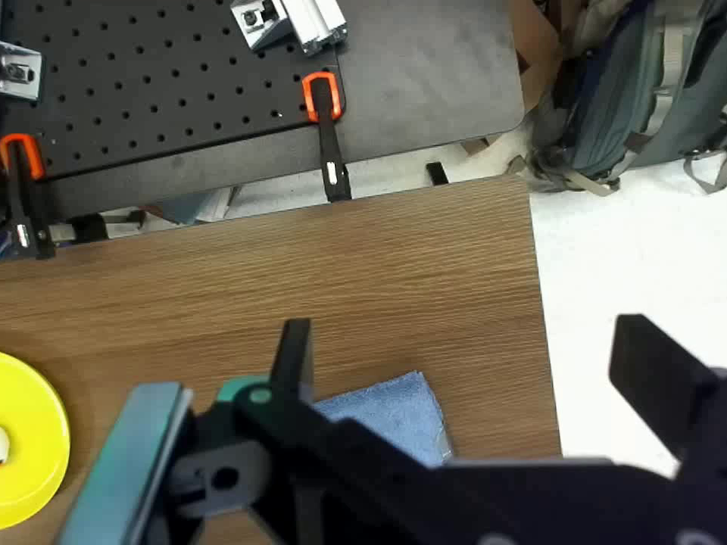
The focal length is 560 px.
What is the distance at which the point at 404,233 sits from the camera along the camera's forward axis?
53.2cm

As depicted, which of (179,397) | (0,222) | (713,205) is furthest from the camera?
(713,205)

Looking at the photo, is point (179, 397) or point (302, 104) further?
point (302, 104)

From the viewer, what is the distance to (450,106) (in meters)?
0.515

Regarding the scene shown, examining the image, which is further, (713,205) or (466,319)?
(713,205)

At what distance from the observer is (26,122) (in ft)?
1.693

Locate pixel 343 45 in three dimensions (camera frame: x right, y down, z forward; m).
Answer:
(-0.018, -0.207, 0.509)

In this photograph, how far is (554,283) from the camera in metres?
1.269

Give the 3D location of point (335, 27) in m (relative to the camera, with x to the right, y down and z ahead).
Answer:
(-0.024, -0.210, 0.478)

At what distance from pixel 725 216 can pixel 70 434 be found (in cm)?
132.9

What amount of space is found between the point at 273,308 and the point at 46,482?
286 mm

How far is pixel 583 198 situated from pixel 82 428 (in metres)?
1.088

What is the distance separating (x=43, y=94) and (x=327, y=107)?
26.1cm

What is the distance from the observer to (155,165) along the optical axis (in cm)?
52.4

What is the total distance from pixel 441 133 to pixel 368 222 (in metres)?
0.108

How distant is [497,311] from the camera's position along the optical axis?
1.766ft

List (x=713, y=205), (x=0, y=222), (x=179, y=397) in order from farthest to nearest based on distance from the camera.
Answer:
(x=713, y=205) → (x=0, y=222) → (x=179, y=397)

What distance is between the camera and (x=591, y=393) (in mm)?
1279

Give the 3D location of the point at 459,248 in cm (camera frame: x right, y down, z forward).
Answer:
(9.2, -2.3, 53.2)

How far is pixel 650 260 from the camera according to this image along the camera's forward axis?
4.111ft

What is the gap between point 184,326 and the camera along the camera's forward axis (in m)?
0.547

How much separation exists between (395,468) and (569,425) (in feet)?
4.367
